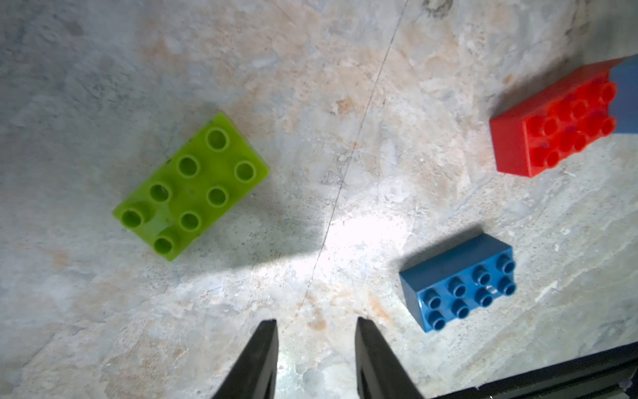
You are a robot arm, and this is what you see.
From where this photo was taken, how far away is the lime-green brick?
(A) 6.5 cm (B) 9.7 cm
B
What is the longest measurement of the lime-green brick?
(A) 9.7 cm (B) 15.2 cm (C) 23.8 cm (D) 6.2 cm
D
